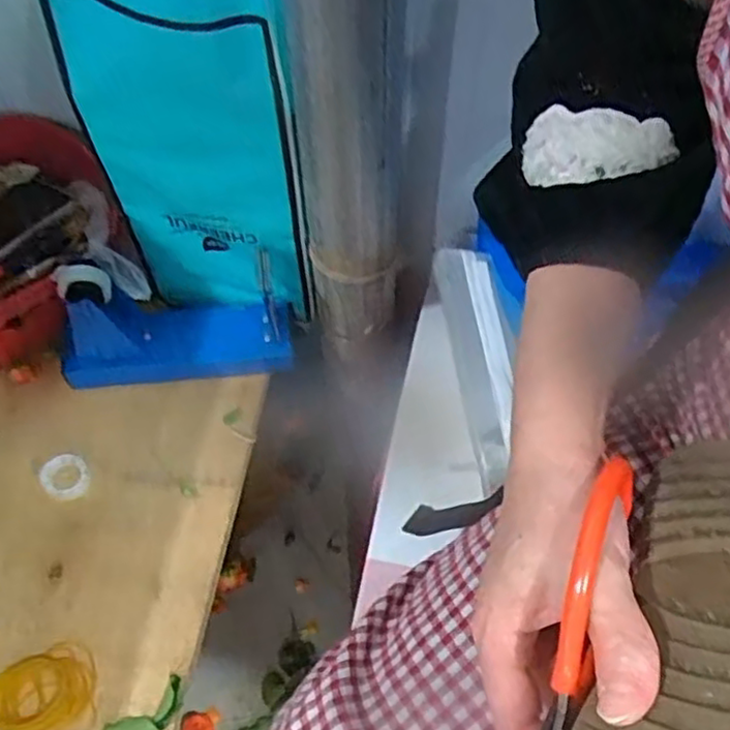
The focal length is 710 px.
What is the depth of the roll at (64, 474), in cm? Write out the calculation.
Edges: (37, 477), (91, 477)
Real span ≈ 4.6 cm
Span in pixels = 91 − 37 = 54 px
Distance = focal length × real span / span in pixels = 710 × 4.6 / 54 = 60.5 cm
